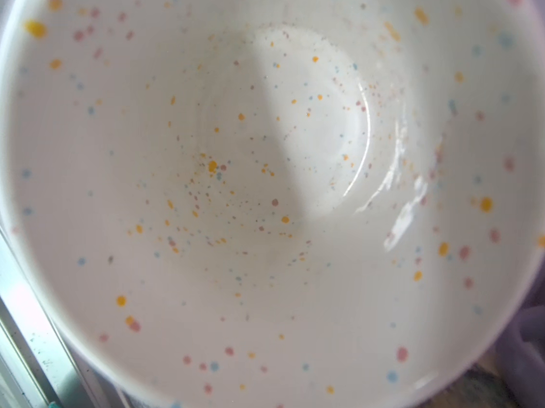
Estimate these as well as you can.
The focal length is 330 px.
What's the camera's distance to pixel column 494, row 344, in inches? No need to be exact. 5
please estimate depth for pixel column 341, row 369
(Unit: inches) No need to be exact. 3
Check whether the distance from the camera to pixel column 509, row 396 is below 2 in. no
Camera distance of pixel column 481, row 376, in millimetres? 114
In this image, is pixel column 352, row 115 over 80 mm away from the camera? yes
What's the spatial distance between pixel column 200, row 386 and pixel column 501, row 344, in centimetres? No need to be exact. 11
